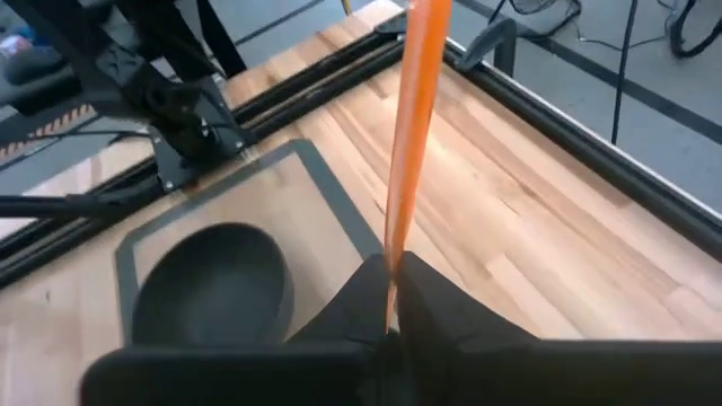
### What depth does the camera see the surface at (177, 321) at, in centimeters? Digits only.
34.9

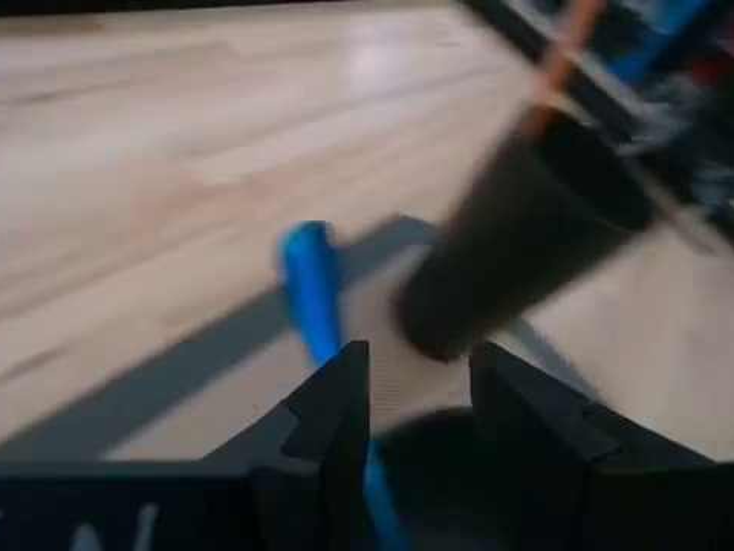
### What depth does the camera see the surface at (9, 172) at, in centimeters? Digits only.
23.5

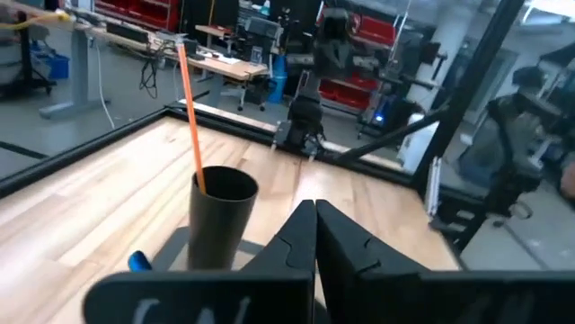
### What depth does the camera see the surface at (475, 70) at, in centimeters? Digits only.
66.4

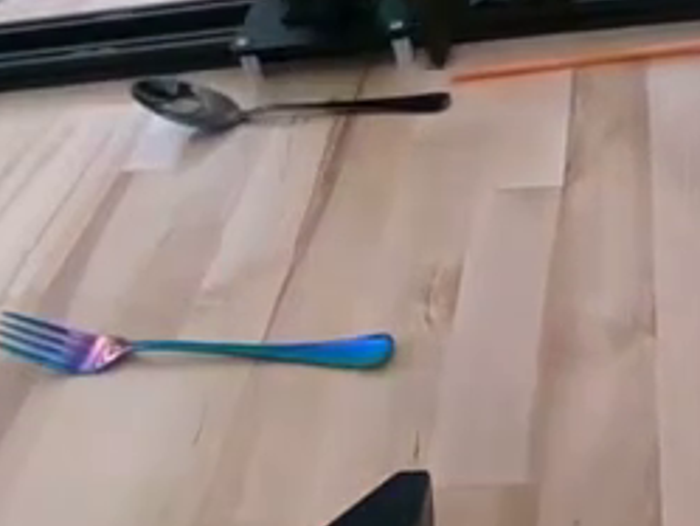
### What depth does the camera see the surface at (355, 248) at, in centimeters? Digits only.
47.5

